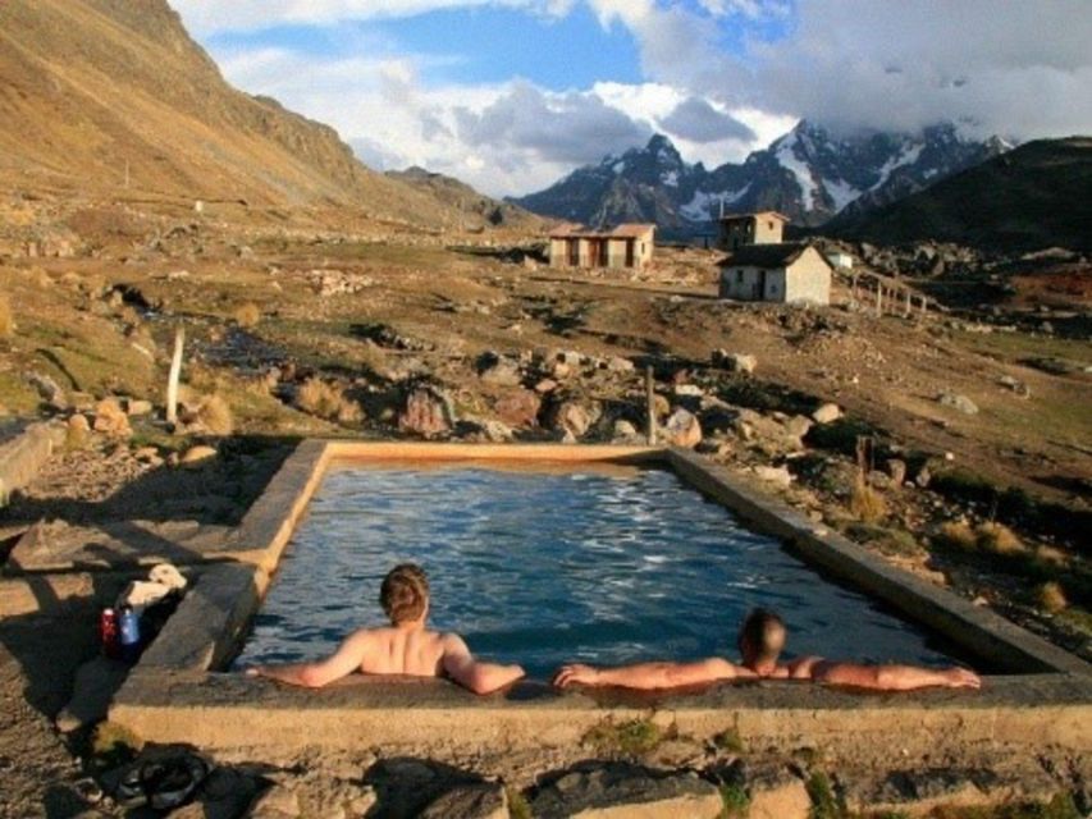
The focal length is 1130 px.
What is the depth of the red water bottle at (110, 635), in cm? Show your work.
Edge pixels: (108, 606), (111, 658)
Real size: about 27.3 cm
Apparent size = sqrt((111 - 108)^2 + (658 - 606)^2) = 52 px
Depth = focal length * real size / apparent size = 1130 * 27.3 / 52 = 593.2 cm
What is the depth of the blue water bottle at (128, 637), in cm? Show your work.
Edge pixels: (127, 604), (130, 663)
Real size: about 30.5 cm
Apparent size = sqrt((130 - 127)^2 + (663 - 604)^2) = 59 px
Depth = focal length * real size / apparent size = 1130 * 30.5 / 59 = 584.2 cm
